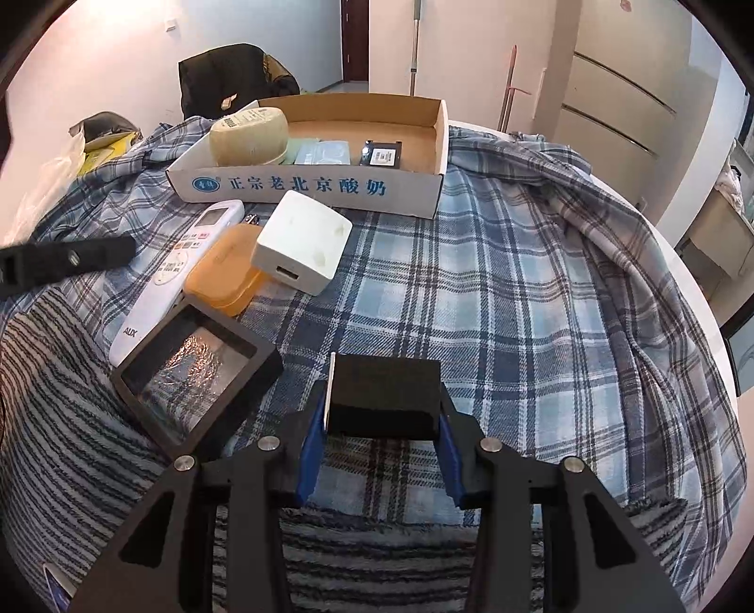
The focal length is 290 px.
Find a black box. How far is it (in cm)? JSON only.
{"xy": [378, 396], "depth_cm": 9.6}
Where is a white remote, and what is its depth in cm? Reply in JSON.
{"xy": [163, 288], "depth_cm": 13.9}
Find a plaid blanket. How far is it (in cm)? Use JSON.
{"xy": [540, 290], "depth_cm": 16.5}
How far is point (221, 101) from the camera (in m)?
1.00
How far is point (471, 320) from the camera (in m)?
0.15
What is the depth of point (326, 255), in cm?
14.9
